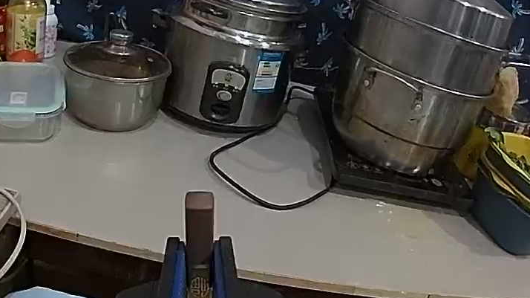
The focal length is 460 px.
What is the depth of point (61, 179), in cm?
63.0
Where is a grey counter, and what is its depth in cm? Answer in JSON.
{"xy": [139, 184], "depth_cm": 65.5}
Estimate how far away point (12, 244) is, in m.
0.588
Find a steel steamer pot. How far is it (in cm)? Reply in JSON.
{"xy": [417, 65], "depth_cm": 62.8}
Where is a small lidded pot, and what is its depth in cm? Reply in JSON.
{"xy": [116, 84], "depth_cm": 72.8}
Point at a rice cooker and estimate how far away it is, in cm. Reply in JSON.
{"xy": [235, 54], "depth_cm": 74.4}
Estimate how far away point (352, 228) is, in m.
0.647
